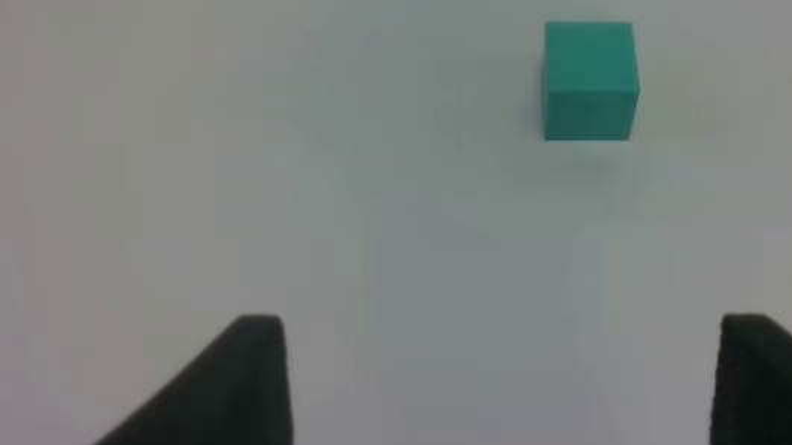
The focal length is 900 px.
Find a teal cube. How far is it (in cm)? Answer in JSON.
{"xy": [589, 76], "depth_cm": 39.6}
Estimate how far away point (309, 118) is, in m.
0.421
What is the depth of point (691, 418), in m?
0.339
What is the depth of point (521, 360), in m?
0.351
